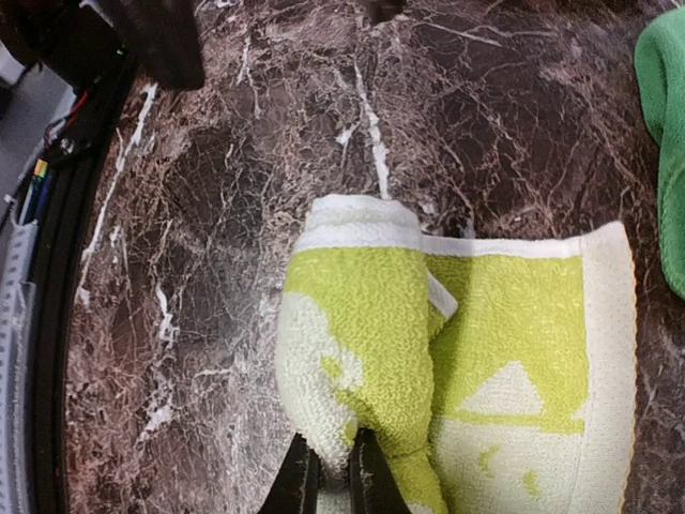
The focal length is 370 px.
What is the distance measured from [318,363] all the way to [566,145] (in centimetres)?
12.8

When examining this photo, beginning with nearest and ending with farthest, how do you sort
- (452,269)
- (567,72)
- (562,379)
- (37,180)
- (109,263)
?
1. (562,379)
2. (452,269)
3. (567,72)
4. (109,263)
5. (37,180)

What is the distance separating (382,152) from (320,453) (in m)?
0.12

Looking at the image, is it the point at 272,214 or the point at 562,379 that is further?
the point at 272,214

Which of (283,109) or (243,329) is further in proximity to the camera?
(283,109)

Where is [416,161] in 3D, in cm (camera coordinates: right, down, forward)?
(3.4, -3.9, 14.3)

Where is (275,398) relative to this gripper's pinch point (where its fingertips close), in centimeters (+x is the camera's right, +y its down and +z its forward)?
(-2.2, 0.1, 3.7)

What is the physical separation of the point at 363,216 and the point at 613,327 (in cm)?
8.2

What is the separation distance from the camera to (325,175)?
15.4cm

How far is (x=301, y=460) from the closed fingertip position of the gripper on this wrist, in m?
0.02

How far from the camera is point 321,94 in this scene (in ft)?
0.56

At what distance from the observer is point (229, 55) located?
0.21m

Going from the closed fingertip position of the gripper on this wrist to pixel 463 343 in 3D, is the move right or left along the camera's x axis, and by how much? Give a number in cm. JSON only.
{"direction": "right", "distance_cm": 3.8}

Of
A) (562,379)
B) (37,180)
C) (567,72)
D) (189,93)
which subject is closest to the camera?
(562,379)

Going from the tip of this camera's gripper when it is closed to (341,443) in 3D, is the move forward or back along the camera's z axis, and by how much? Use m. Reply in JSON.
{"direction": "back", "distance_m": 0.017}

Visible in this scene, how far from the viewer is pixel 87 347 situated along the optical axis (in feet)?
0.56

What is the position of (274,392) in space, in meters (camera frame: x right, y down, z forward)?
(-0.022, 0.051, 0.131)

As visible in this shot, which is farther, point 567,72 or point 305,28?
point 305,28

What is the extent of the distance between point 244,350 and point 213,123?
126mm

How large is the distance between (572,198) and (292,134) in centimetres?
12.6

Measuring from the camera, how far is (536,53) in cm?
14.1

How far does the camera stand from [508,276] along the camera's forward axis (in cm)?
10.5

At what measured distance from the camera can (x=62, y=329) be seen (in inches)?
7.17

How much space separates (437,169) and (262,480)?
13.9 centimetres

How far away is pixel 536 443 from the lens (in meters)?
0.09

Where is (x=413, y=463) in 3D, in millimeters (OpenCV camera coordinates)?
(21, 54, 85)

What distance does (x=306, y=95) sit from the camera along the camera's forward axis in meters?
0.17
